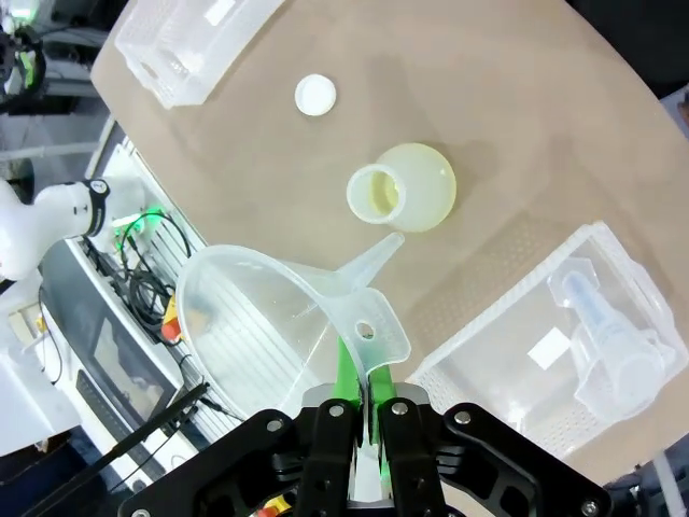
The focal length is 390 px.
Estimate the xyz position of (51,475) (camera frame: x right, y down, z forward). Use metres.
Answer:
(-1.210, 0.864, 1.092)

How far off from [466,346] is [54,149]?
2103 millimetres

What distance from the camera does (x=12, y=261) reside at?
1.564ft

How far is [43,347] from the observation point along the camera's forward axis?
993 mm

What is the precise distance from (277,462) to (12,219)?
2.219ft

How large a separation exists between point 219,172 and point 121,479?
130.9 cm

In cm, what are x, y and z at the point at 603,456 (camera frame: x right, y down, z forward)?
(37.5, 28.0, 43.5)

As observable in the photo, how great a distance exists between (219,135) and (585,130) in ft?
1.62

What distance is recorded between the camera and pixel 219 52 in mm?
457

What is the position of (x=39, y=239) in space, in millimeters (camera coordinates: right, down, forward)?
(-536, -43, 531)

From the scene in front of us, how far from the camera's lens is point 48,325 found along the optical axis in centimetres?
101.2

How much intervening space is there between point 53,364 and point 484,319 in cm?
128.3

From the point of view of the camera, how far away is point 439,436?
0.329 ft

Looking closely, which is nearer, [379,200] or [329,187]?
[379,200]

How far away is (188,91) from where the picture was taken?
479 mm

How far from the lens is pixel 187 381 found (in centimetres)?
87.1

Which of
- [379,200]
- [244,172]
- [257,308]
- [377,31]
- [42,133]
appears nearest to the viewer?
[257,308]

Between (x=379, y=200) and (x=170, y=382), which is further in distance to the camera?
(x=170, y=382)

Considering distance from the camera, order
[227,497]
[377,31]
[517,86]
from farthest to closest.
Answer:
1. [377,31]
2. [517,86]
3. [227,497]

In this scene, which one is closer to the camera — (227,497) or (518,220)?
(227,497)

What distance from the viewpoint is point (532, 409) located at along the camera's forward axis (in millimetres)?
462

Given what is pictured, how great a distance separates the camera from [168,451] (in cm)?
92.2

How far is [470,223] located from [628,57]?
0.973ft
